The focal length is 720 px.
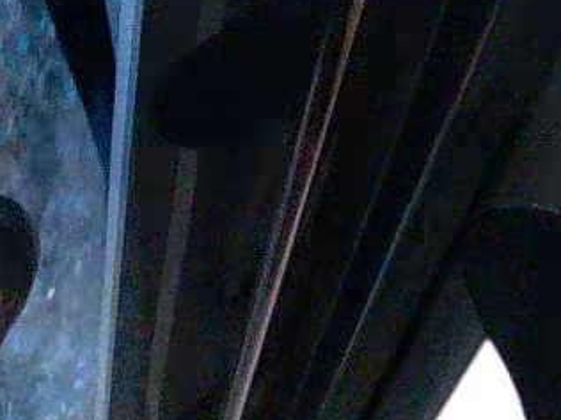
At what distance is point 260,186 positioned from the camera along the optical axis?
108 millimetres

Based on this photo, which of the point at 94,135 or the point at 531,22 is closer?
the point at 531,22

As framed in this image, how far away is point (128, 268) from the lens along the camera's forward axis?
11.7cm

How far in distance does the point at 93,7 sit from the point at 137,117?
0.056ft

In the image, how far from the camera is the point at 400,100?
0.10 meters

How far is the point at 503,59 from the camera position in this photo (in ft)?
0.31

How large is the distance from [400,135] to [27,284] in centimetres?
5.7

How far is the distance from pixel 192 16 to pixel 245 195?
3.0 cm

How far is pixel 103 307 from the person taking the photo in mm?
134

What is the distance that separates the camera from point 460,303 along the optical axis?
116mm

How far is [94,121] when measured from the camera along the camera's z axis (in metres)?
0.11

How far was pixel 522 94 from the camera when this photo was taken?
0.314 ft

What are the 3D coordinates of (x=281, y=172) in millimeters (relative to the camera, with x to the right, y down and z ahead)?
(0, -6, 106)

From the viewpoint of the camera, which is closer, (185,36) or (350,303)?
(185,36)

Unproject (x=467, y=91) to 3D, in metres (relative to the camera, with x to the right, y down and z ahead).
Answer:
(0.024, -0.016, 0.096)

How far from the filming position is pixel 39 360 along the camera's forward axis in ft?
0.46

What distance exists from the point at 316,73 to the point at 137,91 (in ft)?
0.08

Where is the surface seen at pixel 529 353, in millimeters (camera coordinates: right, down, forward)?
(31, 18, 94)

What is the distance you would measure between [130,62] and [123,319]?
0.164ft

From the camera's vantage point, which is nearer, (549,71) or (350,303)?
(549,71)

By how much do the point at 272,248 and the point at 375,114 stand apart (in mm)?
28
